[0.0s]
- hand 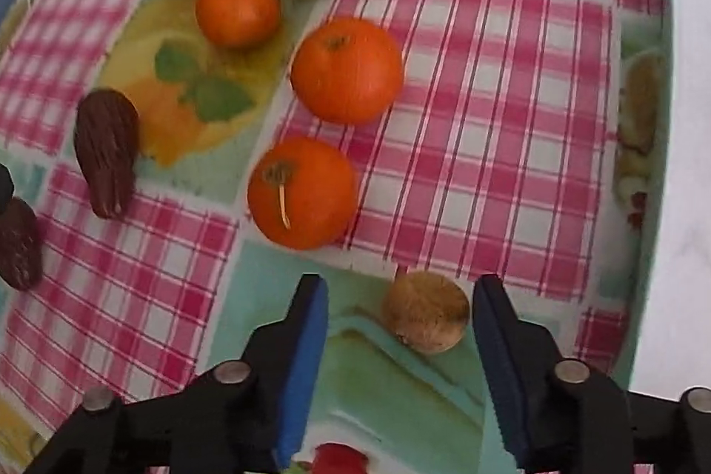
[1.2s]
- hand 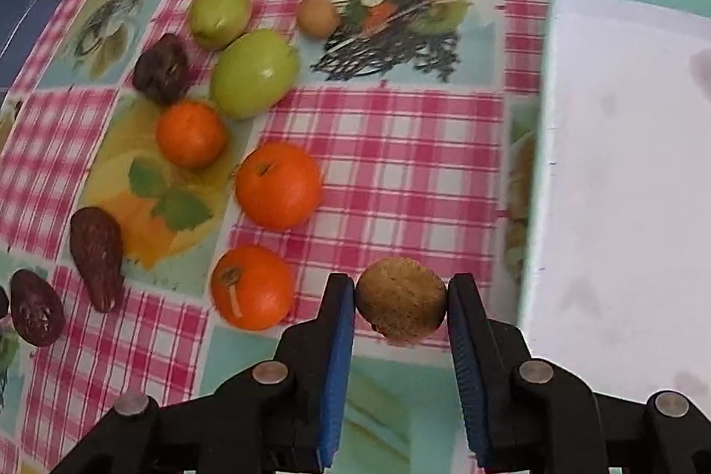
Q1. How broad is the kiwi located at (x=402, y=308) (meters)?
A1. 0.025 m

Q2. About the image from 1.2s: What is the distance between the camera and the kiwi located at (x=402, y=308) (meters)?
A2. 0.113 m

